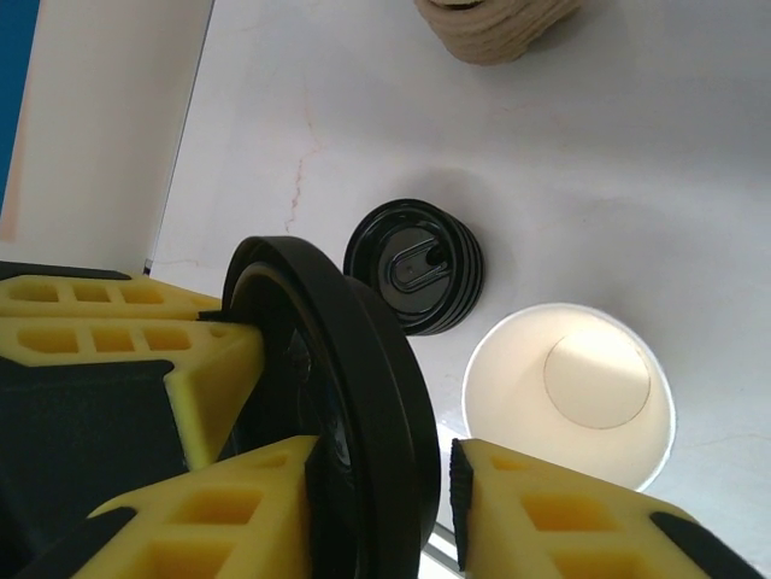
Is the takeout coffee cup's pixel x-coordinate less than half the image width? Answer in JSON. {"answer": "no"}
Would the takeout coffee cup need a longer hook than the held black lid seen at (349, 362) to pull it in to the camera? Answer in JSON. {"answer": "yes"}
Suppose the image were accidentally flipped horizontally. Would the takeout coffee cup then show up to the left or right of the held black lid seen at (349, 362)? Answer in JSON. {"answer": "left"}
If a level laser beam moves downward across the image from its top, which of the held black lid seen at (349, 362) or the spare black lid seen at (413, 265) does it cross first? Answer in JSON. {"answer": "the spare black lid"}
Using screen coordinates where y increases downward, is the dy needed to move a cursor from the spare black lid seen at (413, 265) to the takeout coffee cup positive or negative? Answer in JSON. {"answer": "positive"}
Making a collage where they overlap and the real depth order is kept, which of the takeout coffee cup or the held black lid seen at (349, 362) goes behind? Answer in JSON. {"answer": "the takeout coffee cup"}
